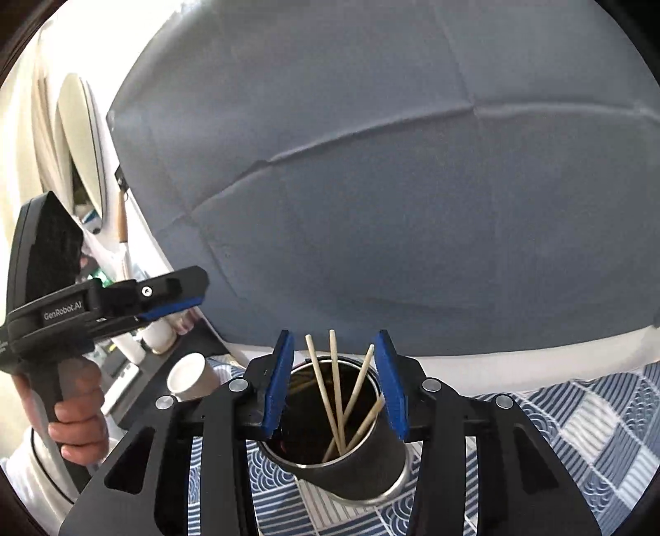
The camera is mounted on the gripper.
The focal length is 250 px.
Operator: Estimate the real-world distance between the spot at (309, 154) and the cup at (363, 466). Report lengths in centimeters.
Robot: around 27.3 cm
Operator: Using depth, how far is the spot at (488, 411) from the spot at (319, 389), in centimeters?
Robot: around 17.2 cm
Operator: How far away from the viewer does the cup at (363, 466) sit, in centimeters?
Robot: around 14.2 cm
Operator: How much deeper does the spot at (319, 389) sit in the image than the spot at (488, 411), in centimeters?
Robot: around 15.0 cm
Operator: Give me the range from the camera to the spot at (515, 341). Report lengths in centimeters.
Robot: around 26.4 cm
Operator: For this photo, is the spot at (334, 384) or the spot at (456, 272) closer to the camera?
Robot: the spot at (334, 384)
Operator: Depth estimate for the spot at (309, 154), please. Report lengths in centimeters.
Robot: around 23.1 cm
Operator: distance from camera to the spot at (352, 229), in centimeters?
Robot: around 26.4 cm
